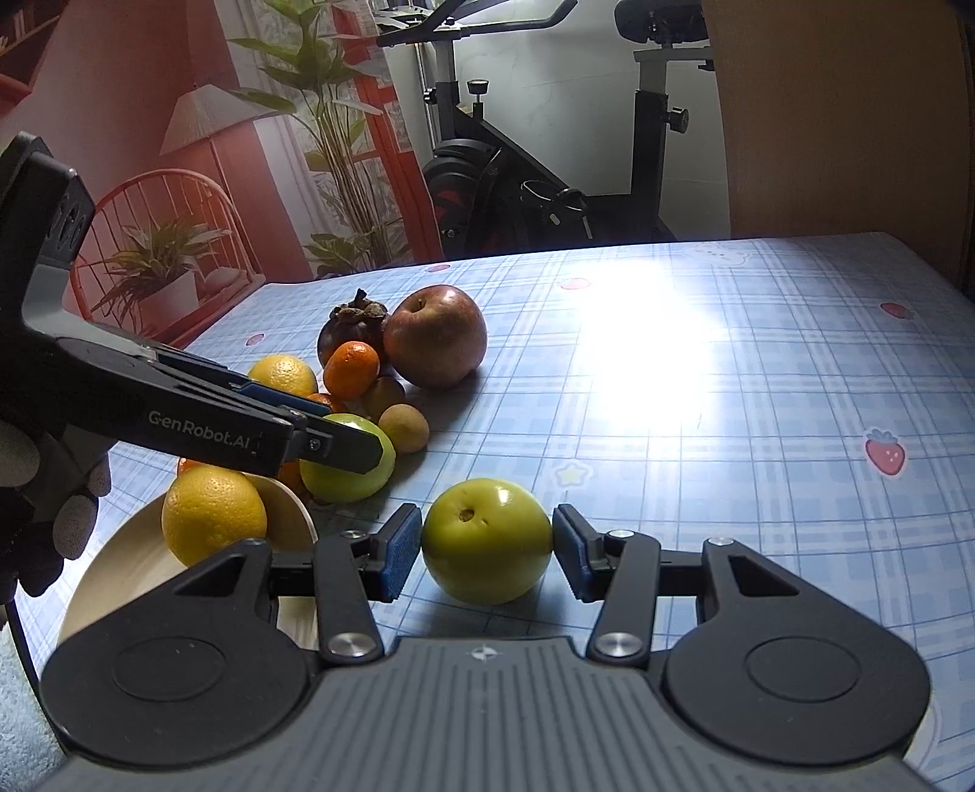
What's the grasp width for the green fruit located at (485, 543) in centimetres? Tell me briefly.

It's about 3.8 centimeters across.

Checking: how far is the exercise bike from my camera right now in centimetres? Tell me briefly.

Approximately 113.2 centimeters.

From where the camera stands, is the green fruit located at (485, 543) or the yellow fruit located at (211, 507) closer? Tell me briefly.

The green fruit sits closer.

